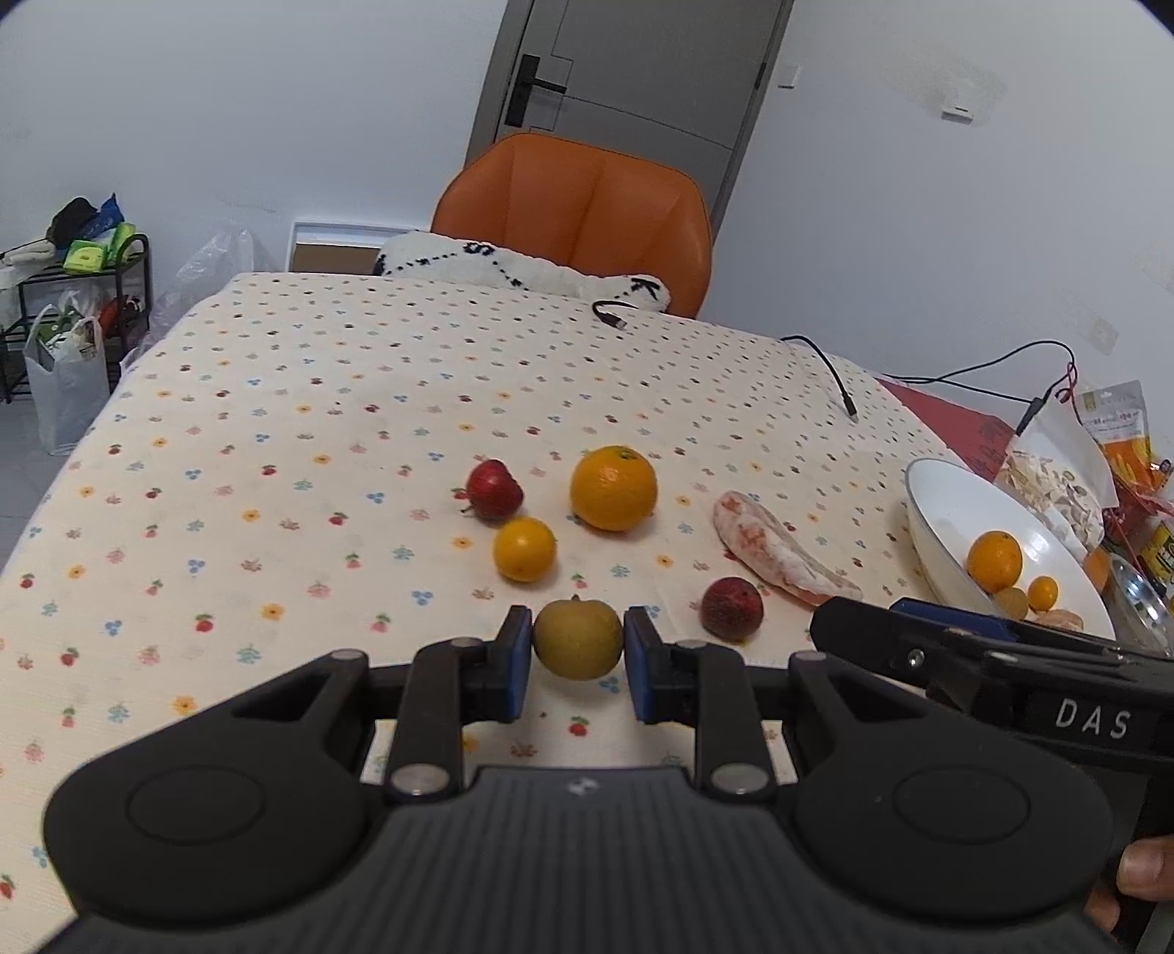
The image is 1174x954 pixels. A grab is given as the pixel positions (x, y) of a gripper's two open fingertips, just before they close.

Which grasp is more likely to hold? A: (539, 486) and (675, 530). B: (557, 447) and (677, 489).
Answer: A

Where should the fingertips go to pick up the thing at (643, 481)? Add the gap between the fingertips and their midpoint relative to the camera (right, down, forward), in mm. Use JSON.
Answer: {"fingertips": [[547, 503], [663, 508]], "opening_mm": 58, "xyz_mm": [11, 7, 249]}

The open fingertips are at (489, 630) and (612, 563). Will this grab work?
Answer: No

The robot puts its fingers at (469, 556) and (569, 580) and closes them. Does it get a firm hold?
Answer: Yes

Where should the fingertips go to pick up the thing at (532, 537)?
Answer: [[466, 548], [576, 578]]

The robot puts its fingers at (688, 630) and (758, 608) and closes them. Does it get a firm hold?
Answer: Yes

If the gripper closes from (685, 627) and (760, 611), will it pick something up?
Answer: Yes

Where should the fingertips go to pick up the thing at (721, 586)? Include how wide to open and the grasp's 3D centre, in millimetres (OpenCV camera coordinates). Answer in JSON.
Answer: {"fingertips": [[679, 588], [774, 650]], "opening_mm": 48, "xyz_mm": [59, 53, 214]}

